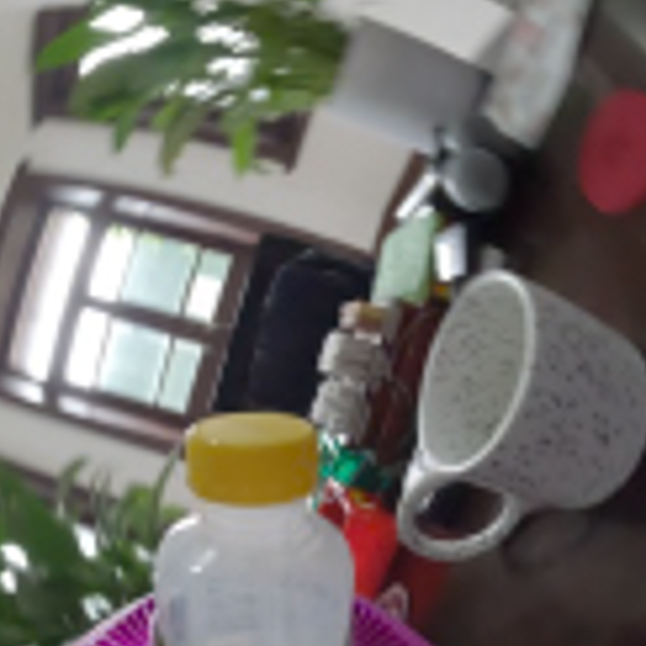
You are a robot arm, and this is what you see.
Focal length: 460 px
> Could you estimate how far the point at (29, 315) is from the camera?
324.1 centimeters.
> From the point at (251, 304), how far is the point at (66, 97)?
312.8 centimeters.
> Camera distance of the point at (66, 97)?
290.8 centimeters.
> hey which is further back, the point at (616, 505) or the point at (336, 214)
The point at (336, 214).
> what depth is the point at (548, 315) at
15.7 centimeters.
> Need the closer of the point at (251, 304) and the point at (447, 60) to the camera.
The point at (447, 60).
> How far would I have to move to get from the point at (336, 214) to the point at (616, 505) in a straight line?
327.8 centimeters.
